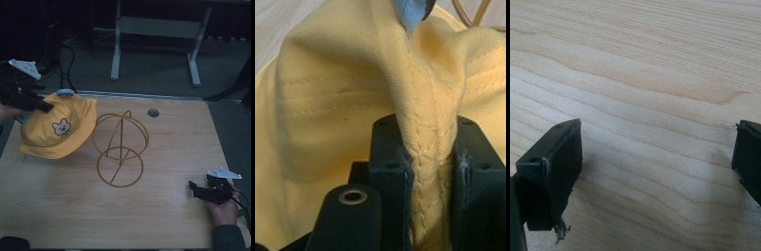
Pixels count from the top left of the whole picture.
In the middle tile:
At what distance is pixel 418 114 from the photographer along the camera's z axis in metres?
0.089

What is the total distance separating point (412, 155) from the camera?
8.8 cm

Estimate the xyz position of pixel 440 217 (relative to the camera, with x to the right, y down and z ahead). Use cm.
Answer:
(1.6, 2.4, 8.8)

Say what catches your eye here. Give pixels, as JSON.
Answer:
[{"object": "yellow cloth", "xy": [372, 78]}]

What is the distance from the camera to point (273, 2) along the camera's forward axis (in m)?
0.472

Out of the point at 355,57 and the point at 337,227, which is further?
the point at 355,57

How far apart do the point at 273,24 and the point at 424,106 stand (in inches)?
16.50

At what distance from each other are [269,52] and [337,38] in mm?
363

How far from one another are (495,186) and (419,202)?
0.77 inches

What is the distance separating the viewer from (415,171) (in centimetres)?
8.7

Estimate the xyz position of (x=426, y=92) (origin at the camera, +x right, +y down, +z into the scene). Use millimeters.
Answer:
(12, -9, 91)

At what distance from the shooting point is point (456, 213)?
8.3 cm

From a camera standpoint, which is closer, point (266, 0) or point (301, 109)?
point (301, 109)

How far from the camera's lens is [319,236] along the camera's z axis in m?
0.062

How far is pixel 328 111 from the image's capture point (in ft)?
0.455

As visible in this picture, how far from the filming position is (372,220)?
0.218 ft

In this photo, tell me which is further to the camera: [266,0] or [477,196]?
[266,0]
